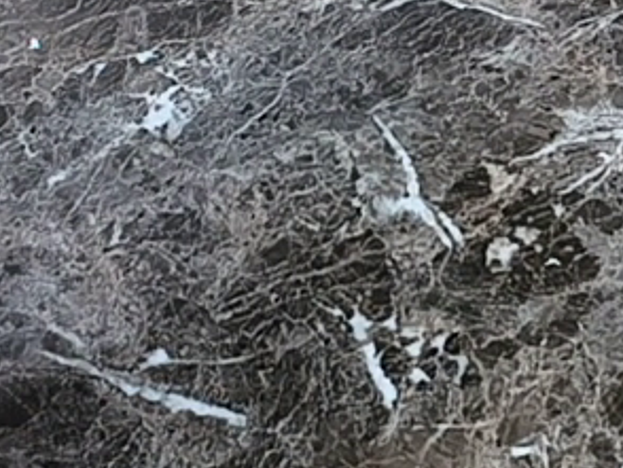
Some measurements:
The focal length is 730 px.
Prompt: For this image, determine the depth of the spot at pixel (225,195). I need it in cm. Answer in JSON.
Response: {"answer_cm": 30.3}

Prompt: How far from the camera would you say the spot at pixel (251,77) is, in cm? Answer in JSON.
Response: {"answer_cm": 33.0}

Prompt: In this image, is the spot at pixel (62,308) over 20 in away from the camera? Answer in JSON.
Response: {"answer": false}

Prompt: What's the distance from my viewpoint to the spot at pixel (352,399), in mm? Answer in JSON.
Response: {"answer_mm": 267}

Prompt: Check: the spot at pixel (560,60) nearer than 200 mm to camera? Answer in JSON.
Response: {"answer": false}

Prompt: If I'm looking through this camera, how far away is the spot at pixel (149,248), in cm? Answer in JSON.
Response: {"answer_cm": 29.2}

